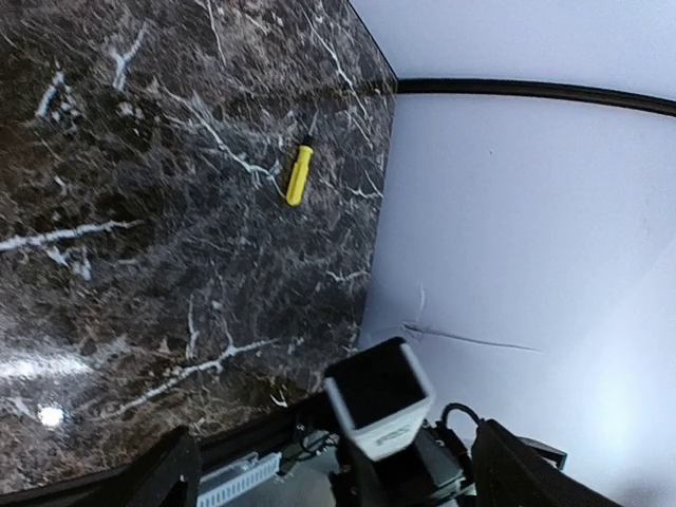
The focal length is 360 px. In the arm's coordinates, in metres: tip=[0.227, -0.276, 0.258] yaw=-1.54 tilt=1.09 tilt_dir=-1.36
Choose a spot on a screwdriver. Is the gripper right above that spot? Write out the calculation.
Screwdriver: pixel (301, 168)
Where the gripper would land: (38, 294)
Offset right in the image ~ 0.343 m
Offset up in the image ~ 0.068 m
Image right, in the arm's axes = (cos(yaw), sin(yaw)) = (cos(-1.54), sin(-1.54)) = (0.031, -1.000)
Image up, in the arm's axes = (-sin(yaw), cos(yaw)) = (1.000, 0.031)
Move = offset right * image right + offset up * image up = 0.343 * (0.031, -1.000) + 0.068 * (1.000, 0.031) = (0.079, -0.341) m
New position = tip + move = (0.227, -0.276) + (0.079, -0.341) = (0.306, -0.617) m
Length of the move = sqrt(0.079**2 + (-0.341)**2) = 0.350 m
Lined up (within 0.02 m)? 0.350 >= 0.02, so no
